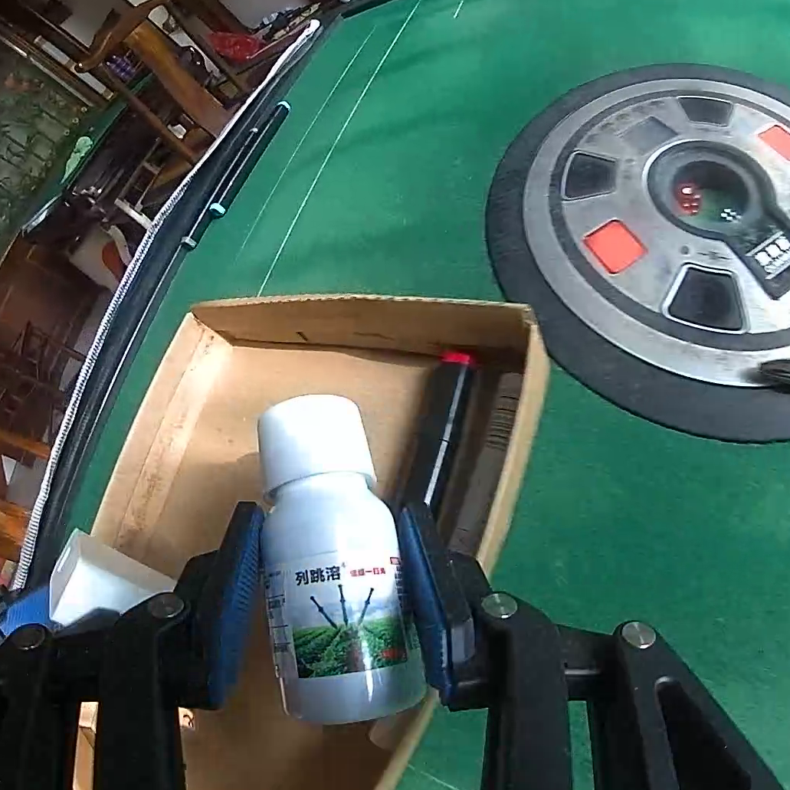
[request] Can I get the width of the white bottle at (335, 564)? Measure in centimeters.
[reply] 3.4 cm
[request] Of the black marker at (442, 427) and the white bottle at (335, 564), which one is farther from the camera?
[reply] The black marker
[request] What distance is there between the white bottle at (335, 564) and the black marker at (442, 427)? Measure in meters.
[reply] 0.082 m
